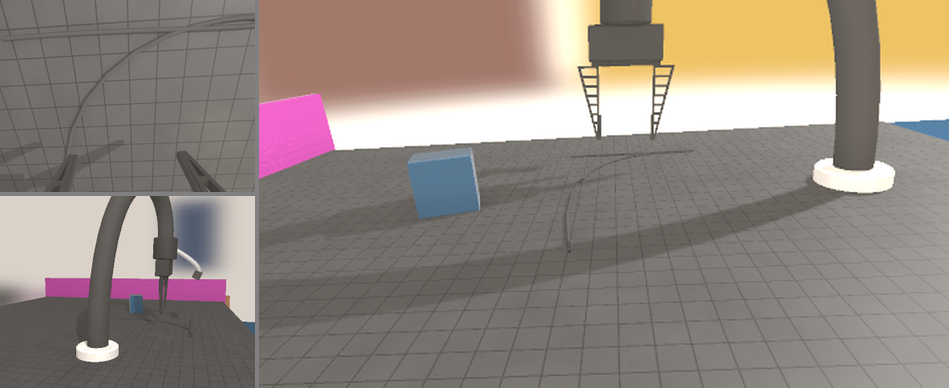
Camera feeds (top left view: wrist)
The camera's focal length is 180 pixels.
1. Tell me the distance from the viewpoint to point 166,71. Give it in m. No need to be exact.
0.16
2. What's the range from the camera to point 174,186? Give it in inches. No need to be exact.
9
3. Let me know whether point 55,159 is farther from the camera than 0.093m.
yep
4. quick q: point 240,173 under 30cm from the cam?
yep
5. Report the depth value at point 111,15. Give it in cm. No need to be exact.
14
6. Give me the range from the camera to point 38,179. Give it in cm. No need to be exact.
20
